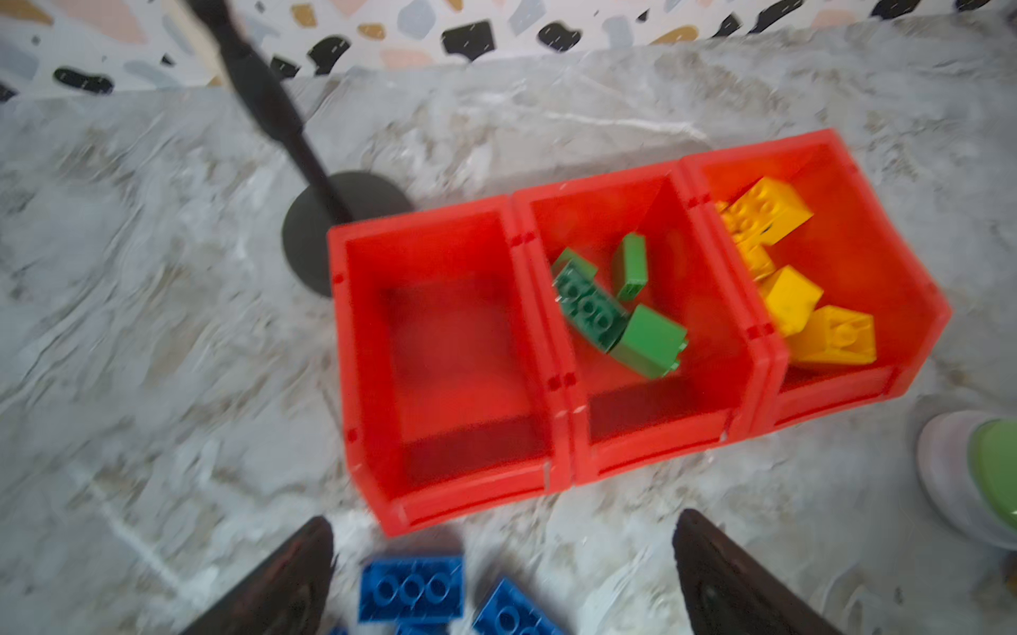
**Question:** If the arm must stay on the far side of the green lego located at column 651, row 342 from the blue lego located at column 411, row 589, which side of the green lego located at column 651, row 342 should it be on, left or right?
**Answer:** right

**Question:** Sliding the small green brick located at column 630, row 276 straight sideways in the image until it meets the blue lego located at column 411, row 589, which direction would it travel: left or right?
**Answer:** left

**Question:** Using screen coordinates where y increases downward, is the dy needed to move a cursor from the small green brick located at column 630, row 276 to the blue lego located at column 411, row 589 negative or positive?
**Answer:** positive

